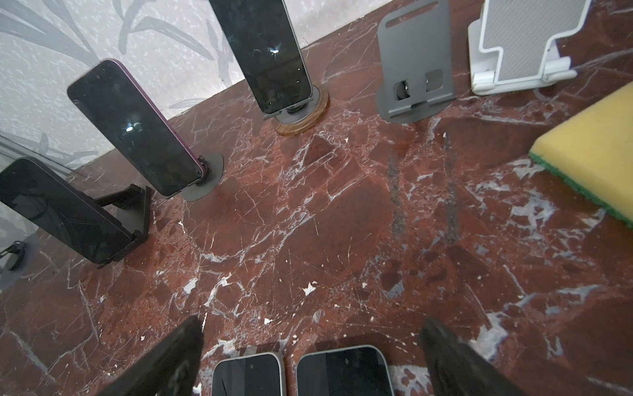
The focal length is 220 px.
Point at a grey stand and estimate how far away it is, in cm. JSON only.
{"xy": [414, 94], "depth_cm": 22.1}
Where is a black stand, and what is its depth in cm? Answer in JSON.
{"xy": [130, 200], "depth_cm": 40.0}
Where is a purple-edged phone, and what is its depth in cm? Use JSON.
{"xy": [106, 94], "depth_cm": 24.5}
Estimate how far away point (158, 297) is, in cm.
28.4
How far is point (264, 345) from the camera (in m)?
0.21
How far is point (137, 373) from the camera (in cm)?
6.6
